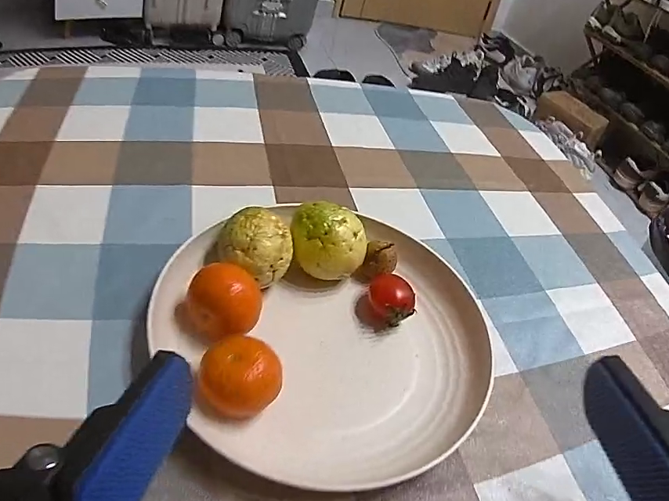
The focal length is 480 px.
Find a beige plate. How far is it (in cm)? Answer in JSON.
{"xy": [371, 407], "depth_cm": 29.3}
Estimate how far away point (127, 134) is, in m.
0.44
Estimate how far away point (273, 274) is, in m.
0.32
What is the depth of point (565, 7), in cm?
244.1
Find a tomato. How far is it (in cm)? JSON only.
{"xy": [393, 297], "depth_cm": 33.6}
